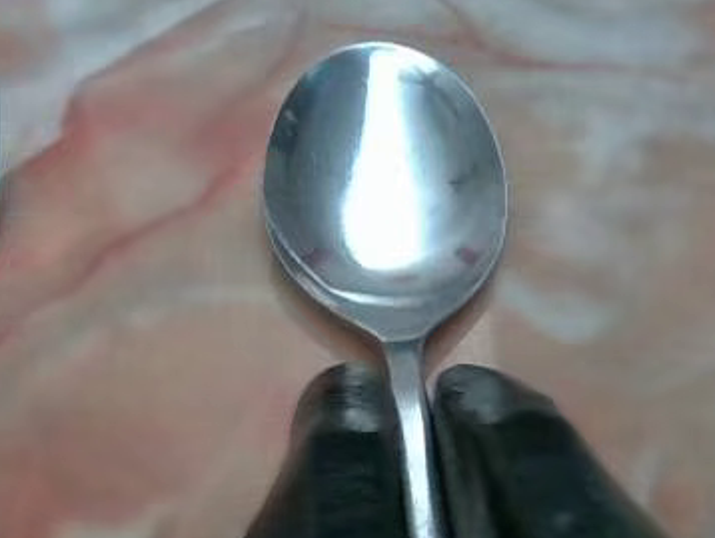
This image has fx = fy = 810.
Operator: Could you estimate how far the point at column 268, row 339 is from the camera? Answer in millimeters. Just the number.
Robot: 117
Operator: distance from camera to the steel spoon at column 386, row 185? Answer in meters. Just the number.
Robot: 0.136
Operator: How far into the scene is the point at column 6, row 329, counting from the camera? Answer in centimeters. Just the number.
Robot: 12.1
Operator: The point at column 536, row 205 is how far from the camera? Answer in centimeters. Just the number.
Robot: 13.8
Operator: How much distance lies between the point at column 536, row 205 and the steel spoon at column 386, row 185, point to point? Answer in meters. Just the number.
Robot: 0.025
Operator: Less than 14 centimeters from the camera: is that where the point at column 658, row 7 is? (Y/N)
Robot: N
